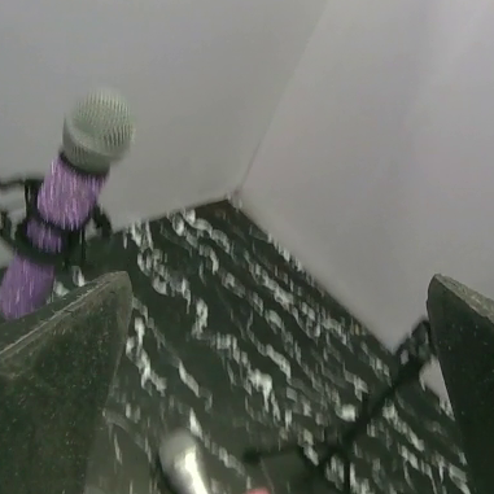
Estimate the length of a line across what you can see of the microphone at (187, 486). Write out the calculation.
Actual size ≈ 3.6 cm
Edge pixels: (175, 491), (206, 479)
Size in pixels = √((206 − 175)² + (491 − 479)²) = 33 px
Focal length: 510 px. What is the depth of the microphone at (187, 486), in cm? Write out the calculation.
Depth = focal length × actual size / size in pixels = 510 × 3.6 / 33 = 55.6 cm
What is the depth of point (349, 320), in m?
0.92
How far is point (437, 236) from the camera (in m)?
0.83
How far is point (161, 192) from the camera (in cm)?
89.1
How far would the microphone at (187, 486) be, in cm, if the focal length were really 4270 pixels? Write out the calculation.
Depth = focal length × actual size / size in pixels = 4270 × 3.6 / 33 = 465.8 cm
